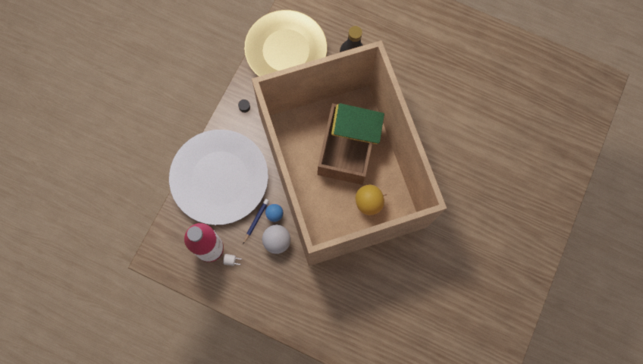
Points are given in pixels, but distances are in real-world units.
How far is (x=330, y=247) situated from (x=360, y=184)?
0.281 m

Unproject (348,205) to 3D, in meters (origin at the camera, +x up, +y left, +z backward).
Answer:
(-0.058, -0.065, -1.499)

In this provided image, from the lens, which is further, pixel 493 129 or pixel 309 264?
pixel 493 129

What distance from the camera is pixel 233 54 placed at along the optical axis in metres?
2.378

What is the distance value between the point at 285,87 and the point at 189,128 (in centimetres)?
97.1

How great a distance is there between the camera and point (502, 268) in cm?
147.2

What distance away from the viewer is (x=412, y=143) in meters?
1.343

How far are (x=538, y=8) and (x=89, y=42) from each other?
5.768 ft

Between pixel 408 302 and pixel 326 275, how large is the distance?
0.201 meters

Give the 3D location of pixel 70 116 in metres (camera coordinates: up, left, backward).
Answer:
(0.244, 0.931, -2.301)

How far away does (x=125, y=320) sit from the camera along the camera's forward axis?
6.962 feet

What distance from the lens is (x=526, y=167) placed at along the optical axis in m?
1.537

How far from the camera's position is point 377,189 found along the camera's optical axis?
144.6 cm

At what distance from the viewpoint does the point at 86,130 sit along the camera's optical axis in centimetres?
228.9

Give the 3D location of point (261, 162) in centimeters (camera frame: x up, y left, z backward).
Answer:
(4.7, 14.6, -150.5)

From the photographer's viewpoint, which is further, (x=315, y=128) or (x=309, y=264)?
(x=315, y=128)

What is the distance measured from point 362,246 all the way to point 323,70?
1.343 feet

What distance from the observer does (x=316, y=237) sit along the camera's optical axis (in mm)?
1478

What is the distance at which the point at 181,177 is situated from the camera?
59.01 inches

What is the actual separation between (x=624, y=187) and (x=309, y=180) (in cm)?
137.5
